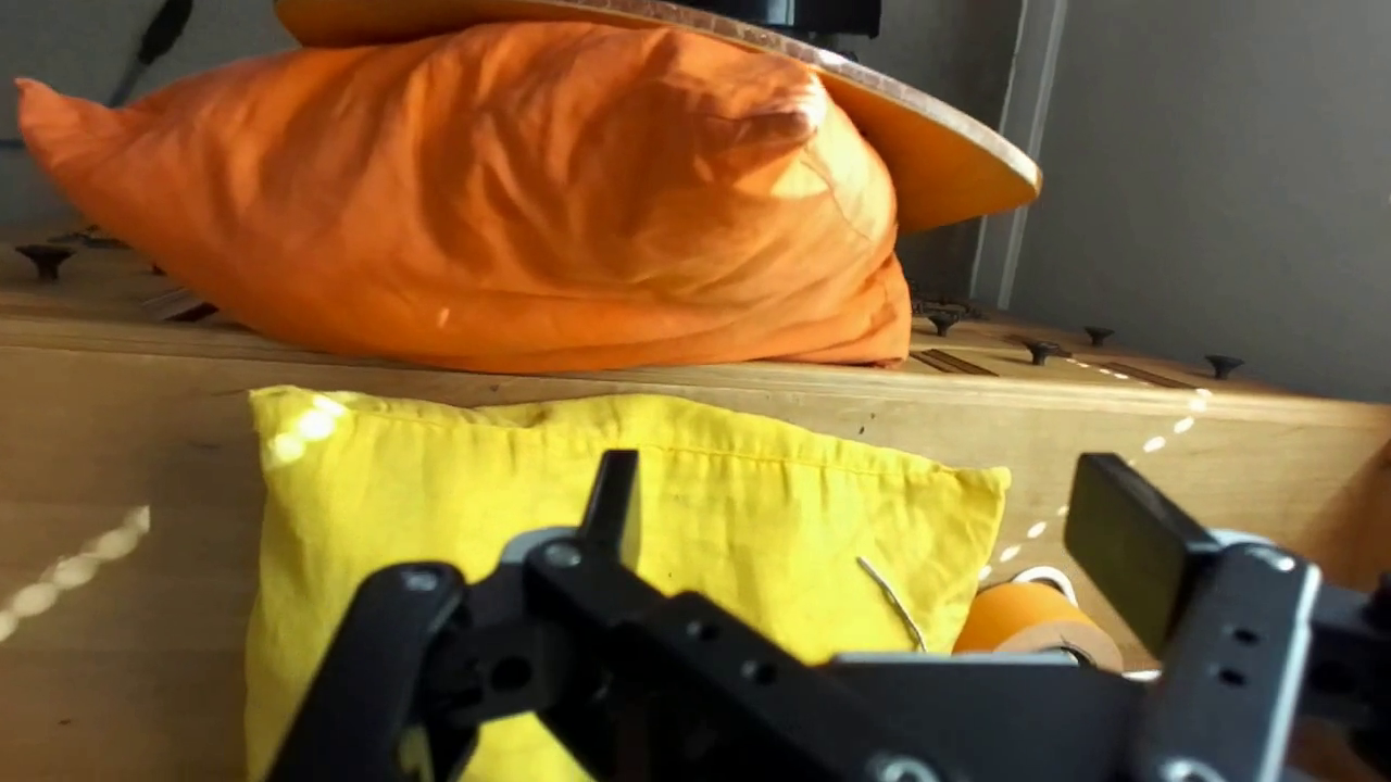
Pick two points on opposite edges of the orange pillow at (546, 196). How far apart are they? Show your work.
True span ≈ 40.9 cm
Edge pixels: (78, 207), (892, 188)
Span in pixels = √((892 − 78)² + (207 − 188)²) = 814 px
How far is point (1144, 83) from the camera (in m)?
0.977
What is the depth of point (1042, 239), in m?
1.146
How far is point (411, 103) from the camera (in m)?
0.355
